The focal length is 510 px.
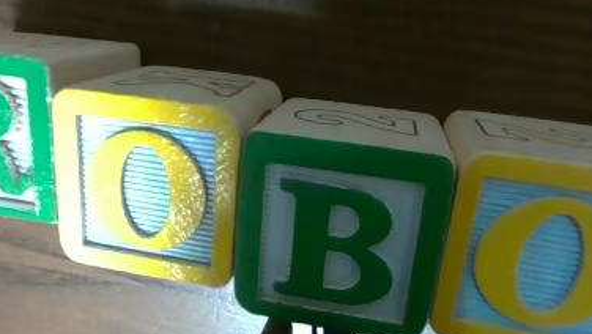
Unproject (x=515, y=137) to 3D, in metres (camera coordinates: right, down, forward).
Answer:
(0.033, -0.004, 0.076)

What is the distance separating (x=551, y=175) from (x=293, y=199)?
0.034m

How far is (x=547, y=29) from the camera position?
0.292 feet

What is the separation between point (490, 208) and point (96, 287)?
9.7 centimetres

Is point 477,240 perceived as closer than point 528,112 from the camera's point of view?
Yes

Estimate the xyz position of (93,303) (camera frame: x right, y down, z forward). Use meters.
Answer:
(-0.050, 0.034, 0.127)

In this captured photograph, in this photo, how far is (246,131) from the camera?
75mm

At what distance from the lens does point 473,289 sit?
0.073 m

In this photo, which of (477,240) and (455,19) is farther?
(455,19)

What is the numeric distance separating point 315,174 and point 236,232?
0.050 ft

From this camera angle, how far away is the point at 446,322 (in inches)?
2.95

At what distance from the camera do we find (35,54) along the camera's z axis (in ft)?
0.266

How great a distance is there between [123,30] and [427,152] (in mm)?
69

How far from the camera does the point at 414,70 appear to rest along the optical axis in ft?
0.313

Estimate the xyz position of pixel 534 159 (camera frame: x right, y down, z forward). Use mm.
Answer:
(31, -1, 66)

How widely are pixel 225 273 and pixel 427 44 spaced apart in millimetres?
54

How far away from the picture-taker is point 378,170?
68mm

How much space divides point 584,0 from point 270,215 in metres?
0.065

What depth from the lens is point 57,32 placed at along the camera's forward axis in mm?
107

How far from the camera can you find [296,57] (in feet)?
0.324

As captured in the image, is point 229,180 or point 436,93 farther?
point 436,93
